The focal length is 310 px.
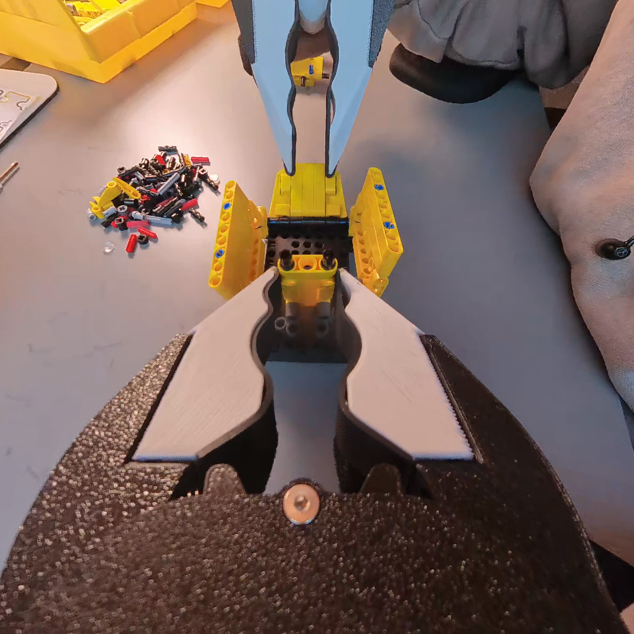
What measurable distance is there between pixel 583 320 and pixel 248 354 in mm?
236

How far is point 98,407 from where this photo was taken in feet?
0.607

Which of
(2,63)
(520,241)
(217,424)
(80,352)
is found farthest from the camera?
(2,63)

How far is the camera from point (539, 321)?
0.222 m

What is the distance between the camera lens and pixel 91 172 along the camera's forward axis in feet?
0.889

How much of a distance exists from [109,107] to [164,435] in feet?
1.294

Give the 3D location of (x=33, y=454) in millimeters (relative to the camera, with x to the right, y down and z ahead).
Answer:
(-157, 75, 172)

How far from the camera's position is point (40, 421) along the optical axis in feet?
0.591

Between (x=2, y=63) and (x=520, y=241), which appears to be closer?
(x=520, y=241)

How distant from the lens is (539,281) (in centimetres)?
23.7

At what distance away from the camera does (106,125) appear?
0.301 meters

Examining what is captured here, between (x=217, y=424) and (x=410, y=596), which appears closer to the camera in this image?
(x=410, y=596)

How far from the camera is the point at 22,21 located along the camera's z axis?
29.4cm

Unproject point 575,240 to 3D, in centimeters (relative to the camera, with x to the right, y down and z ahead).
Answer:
(17.8, -5.4, 21.9)

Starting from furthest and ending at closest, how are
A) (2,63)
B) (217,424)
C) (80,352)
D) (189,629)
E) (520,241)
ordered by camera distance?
(2,63) > (520,241) > (80,352) > (217,424) > (189,629)

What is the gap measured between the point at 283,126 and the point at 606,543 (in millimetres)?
290

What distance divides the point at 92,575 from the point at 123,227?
25.6 centimetres

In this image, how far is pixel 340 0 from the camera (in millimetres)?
169

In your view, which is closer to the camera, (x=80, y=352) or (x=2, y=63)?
(x=80, y=352)

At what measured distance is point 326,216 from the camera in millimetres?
209

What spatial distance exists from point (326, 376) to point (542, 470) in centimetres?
14.1

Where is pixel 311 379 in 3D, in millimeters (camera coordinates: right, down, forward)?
(-4, 38, 198)

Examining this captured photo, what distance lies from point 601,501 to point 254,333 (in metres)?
0.210
